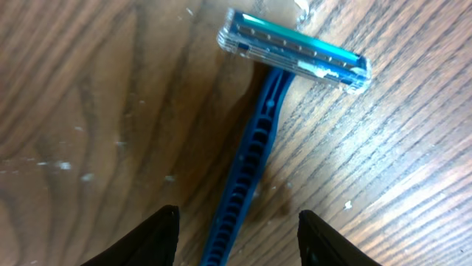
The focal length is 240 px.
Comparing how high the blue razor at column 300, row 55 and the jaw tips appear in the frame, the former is higher.
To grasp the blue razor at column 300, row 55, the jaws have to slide right.
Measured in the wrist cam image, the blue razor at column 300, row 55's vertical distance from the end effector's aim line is 6.2 cm up.
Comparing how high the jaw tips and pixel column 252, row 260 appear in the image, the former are higher.
